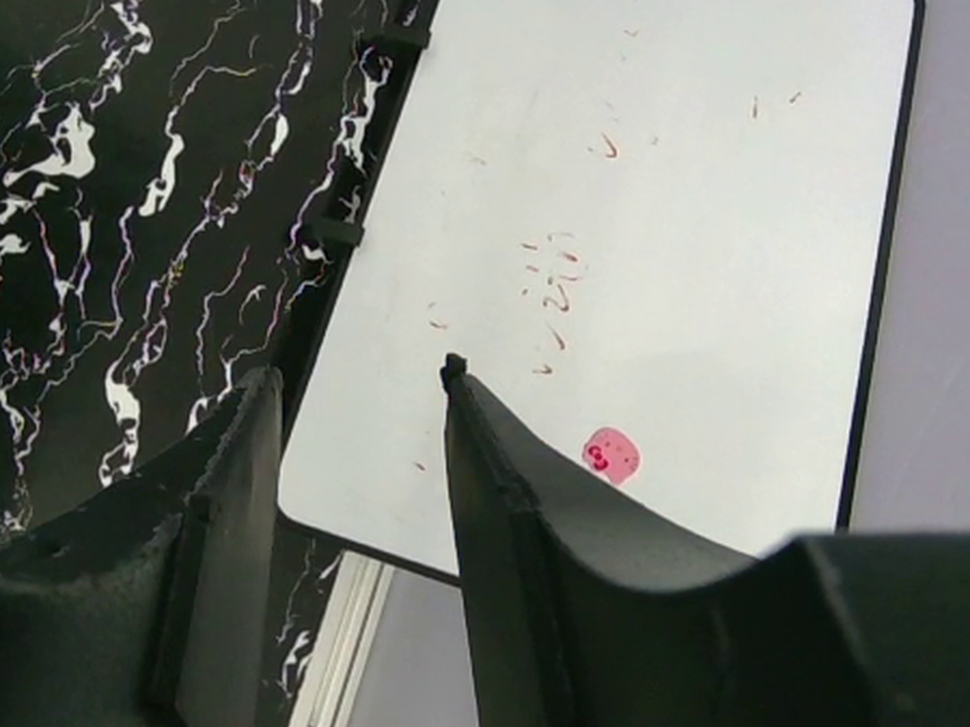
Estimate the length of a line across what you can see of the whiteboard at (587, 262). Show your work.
Physical size ≈ 28.6 cm
Edge pixels: (367, 227), (871, 307)
Size in the image = √((871 - 367)² + (307 - 227)²) = 510 px
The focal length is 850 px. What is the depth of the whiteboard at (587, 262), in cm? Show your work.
Distance from the camera = focal length · physical size / size in the image = 850 · 28.6 / 510 = 47.7 cm
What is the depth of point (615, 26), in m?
0.542
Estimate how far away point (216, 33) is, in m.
0.510
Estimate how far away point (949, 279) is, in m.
0.431
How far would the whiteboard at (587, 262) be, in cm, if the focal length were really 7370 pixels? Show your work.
Distance from the camera = focal length · physical size / size in the image = 7370 · 28.6 / 510 = 413.3 cm
